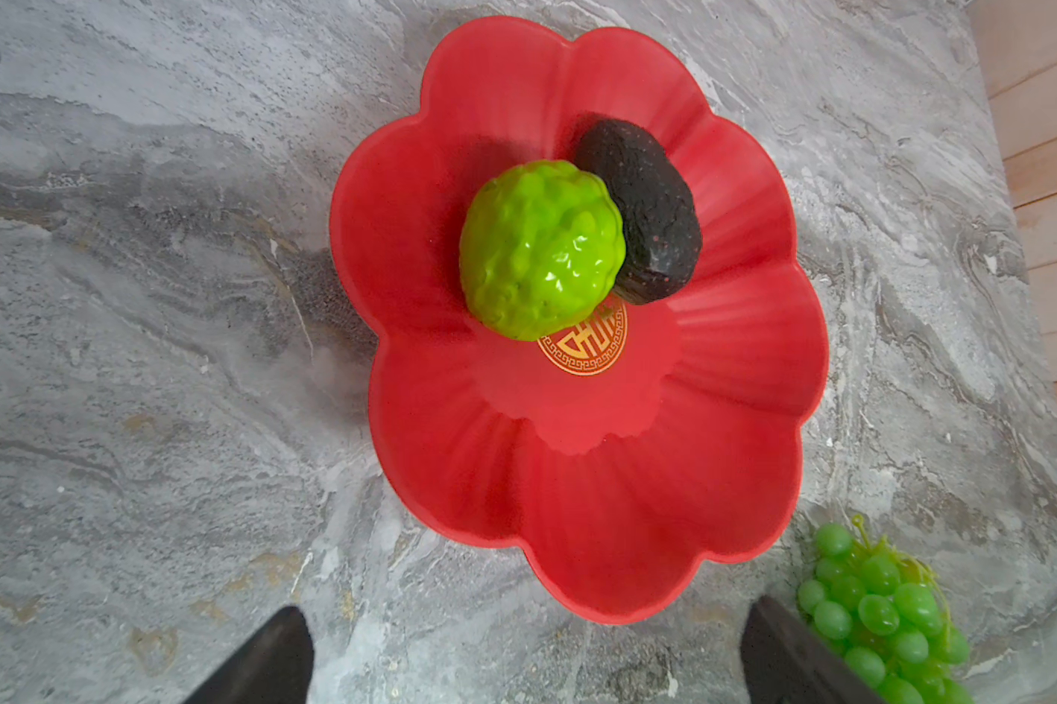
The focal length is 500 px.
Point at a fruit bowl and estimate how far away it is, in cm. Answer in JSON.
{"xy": [607, 449], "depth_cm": 26.1}
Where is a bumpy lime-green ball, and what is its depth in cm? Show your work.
Location: (543, 241)
Opposite edges: (460, 250), (624, 250)
Size in pixels = 624 - 460 = 164 px
Real size: about 6.8 cm
Distance = focal length * real size / size in pixels = 500 * 6.8 / 164 = 20.7 cm
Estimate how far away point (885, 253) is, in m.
0.40
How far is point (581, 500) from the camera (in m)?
0.24
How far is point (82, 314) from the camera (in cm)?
18.4
